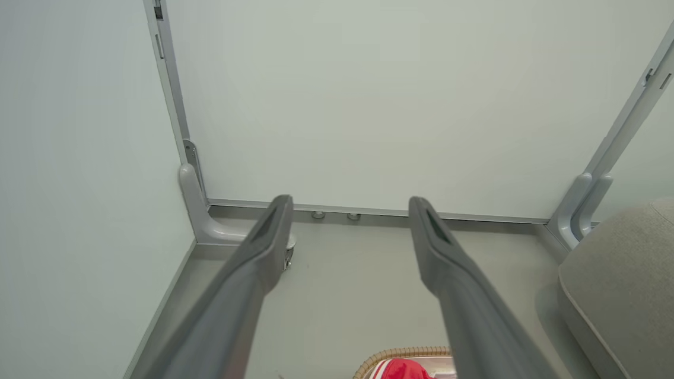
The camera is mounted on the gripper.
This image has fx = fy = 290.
Please report the distance between the lens and point (x=424, y=101). Answer in cm.
59.7 cm
I'd like the distance from the camera to point (x=549, y=170). Answer in cm.
70.7 cm
Tell me: point (x=153, y=192) or point (x=218, y=146), which is nearer the camera?
point (x=153, y=192)
16 cm — is point (x=126, y=121) closer than that to the camera? (yes/no)
no
Between point (x=523, y=242) and point (x=155, y=21), which is nearer the lens?
point (x=155, y=21)
Point (x=424, y=101) and point (x=523, y=242): distance? Answer in cm.
54.8 cm
What's the 3D distance point (x=549, y=170) to point (x=218, y=146)? Answer in cm.
80.8 cm
